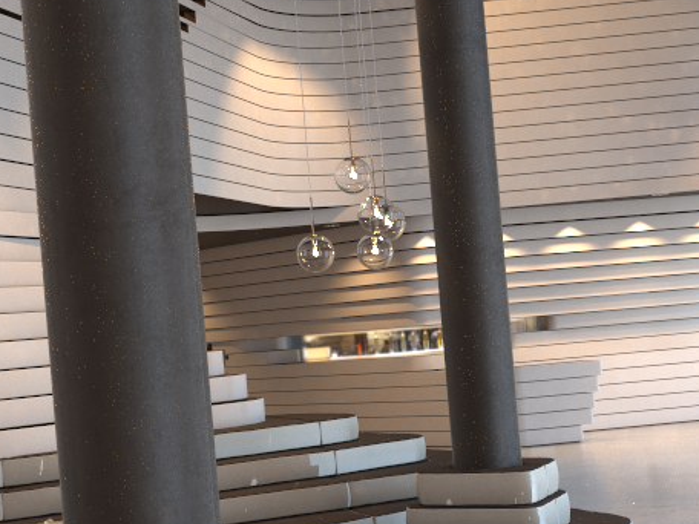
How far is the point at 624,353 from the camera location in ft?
55.2

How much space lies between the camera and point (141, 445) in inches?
120

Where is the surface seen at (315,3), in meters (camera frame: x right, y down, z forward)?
(-0.39, -2.90, 15.33)

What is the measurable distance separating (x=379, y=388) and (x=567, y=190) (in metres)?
3.41

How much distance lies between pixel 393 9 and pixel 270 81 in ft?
5.65

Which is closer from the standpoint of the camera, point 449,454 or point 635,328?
point 449,454

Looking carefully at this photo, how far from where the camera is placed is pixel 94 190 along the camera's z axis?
307 cm

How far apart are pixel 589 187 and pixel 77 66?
1257cm

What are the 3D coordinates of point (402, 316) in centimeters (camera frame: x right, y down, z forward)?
(63, 65, 1613)

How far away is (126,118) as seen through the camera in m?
3.09

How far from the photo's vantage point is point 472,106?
7353 mm

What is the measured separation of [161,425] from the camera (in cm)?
307

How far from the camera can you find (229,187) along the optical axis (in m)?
13.5

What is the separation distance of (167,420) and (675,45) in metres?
13.1

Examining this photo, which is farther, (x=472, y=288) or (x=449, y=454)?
(x=449, y=454)

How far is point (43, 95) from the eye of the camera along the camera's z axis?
313cm

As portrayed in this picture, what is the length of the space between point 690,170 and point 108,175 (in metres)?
12.9

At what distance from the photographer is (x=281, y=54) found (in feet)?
49.5

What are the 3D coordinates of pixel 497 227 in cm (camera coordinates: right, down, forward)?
(80, -18, 739)

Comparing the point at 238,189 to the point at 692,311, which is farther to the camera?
the point at 692,311

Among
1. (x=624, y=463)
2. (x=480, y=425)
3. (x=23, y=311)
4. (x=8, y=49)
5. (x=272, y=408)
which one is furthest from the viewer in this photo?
(x=272, y=408)

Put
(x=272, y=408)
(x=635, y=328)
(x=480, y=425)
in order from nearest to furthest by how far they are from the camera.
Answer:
(x=480, y=425), (x=635, y=328), (x=272, y=408)

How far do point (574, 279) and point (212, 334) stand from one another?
17.0 ft
